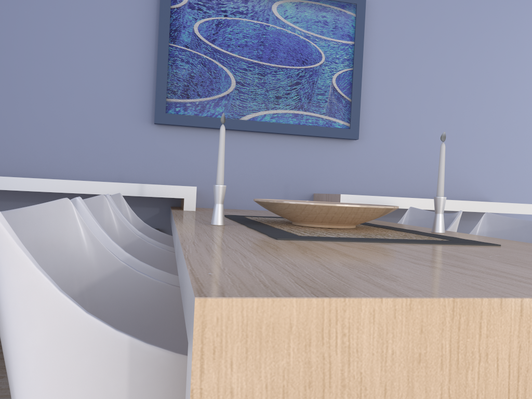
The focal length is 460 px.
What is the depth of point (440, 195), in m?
1.562
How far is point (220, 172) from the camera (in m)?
1.401
